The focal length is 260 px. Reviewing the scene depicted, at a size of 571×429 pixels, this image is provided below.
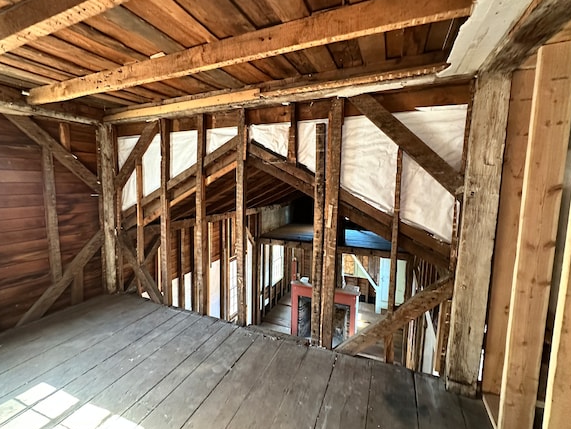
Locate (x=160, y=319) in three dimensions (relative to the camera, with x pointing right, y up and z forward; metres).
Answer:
(-1.34, -1.12, 2.73)

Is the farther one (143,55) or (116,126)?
(116,126)

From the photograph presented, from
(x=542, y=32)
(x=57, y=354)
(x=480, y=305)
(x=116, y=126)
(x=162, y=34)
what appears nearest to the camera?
(x=542, y=32)

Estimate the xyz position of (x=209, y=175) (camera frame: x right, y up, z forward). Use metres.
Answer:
(-0.82, 0.42, 2.71)

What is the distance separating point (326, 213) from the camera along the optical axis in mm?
2146

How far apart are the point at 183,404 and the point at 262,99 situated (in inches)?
90.0

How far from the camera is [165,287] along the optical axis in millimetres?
3079

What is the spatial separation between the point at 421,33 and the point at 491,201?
106cm

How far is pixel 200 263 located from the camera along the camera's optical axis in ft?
9.35

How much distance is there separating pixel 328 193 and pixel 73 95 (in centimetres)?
225

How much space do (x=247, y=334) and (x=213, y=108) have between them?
2.19 metres

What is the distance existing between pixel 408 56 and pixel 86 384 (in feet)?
10.3

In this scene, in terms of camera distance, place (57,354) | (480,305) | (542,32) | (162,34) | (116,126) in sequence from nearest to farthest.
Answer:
(542,32)
(162,34)
(480,305)
(57,354)
(116,126)

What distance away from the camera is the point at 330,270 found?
2195mm

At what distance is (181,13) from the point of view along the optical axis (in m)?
1.22

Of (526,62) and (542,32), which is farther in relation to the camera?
(526,62)

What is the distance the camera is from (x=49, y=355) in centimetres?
211

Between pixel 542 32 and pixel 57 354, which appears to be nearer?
pixel 542 32

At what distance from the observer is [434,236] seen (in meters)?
1.93

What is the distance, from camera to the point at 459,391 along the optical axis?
178 centimetres

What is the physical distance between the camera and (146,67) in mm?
1672

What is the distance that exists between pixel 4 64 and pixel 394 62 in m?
2.76

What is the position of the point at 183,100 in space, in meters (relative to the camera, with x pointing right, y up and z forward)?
(-1.00, 1.12, 2.44)
